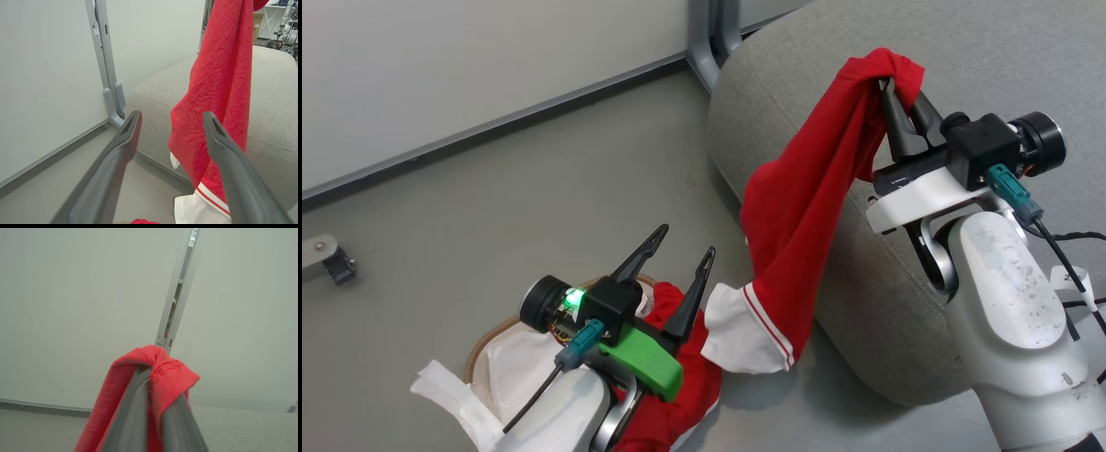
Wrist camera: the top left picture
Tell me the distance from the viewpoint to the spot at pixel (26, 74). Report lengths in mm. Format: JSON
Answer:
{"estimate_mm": 499}
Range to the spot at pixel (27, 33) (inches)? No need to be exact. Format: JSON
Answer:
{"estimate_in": 18}
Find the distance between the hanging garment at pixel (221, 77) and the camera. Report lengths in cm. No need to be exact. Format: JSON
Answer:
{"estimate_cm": 18}
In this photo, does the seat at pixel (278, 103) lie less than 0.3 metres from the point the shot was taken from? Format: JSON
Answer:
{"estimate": false}
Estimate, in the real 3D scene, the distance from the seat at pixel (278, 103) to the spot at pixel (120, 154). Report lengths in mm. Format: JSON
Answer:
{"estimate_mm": 472}
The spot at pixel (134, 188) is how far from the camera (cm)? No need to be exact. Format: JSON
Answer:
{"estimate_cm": 58}
